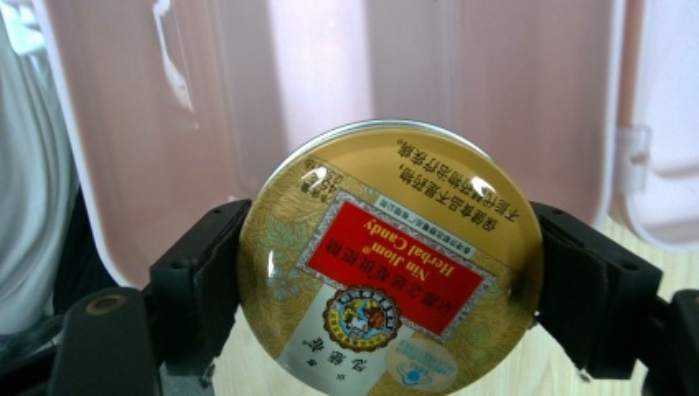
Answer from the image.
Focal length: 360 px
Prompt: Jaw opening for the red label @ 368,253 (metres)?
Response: Something like 0.012 m.

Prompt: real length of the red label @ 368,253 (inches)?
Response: That's around 1.2 in.

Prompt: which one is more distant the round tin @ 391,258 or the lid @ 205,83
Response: I think the lid.

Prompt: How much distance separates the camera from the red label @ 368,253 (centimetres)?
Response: Depth: 6.9 cm.

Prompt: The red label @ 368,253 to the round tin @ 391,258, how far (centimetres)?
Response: My estimate is 0.5 cm.

